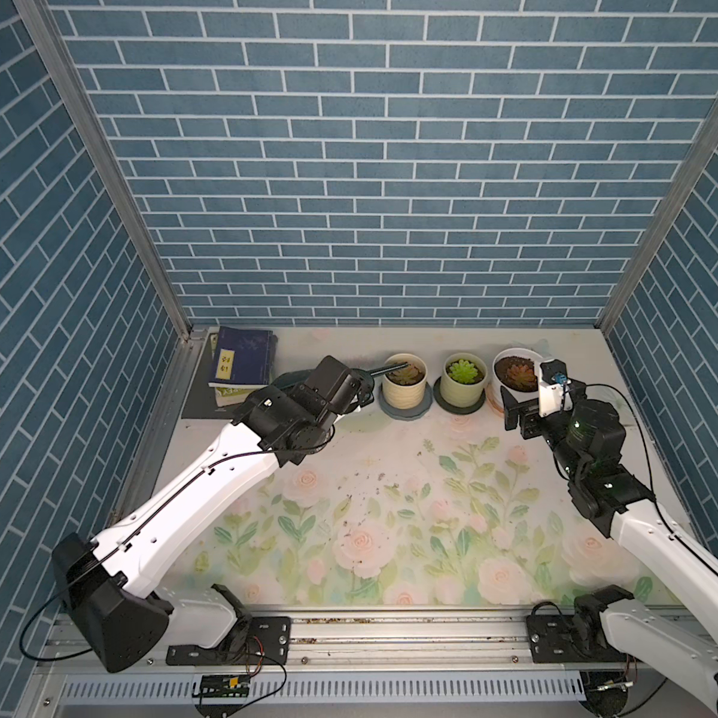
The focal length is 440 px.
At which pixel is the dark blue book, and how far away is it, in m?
(234, 344), 1.087 m
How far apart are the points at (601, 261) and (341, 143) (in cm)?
70.0
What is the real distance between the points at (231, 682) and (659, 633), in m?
0.65
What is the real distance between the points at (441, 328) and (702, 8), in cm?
80.4
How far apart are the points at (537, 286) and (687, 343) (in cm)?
36.8
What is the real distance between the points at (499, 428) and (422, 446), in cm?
19.4
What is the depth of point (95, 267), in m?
0.89
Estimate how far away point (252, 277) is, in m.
1.14
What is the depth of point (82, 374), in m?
0.84
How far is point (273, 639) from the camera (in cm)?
74.8
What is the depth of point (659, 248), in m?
1.04
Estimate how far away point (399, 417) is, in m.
1.04
